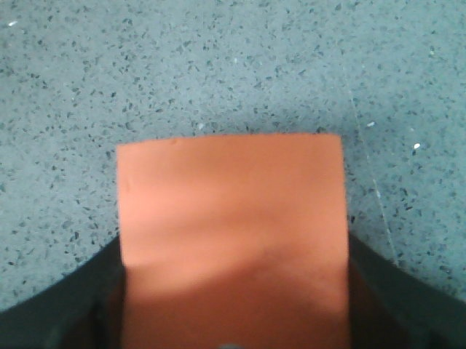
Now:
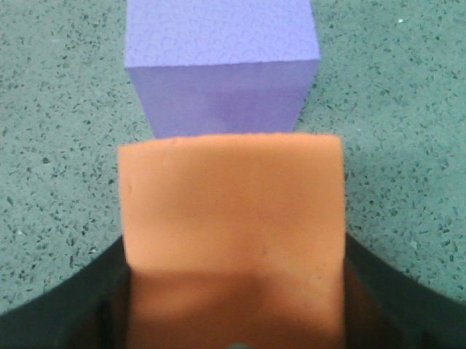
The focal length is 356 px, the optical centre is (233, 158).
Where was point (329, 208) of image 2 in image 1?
moved
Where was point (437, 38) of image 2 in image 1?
[41, 41]
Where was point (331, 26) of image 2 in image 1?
out of view
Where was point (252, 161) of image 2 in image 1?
moved
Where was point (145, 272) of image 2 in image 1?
moved
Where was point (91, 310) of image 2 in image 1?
on the gripper
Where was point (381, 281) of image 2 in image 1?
on the gripper
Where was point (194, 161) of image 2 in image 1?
moved
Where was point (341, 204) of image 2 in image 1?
moved
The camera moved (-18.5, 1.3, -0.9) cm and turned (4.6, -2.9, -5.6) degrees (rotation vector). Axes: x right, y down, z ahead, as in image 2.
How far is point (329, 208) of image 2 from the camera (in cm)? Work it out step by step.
Match in image 1: it moved, so can't triangulate
Depth ≈ 8.7 cm
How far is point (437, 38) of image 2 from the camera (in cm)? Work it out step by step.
Match in image 1: (41, 41)
Lens distortion: small
Corrected for the turn = (41, 41) rotated by (-4.6, 2.9, 5.6) degrees = (78, 58)
Shift in x = 78 - 437 = -359 px
Pixels from centre = 78 - 233 = -155 px
Depth = (focal length × move right - pixels from centre × move ahead) / shift = (356 × (-18.5) - (-155) × (-0.9)) / (-359) = (-6586 - 139.5) / (-359) = -6725.5 / (-359) = 18.7 cm
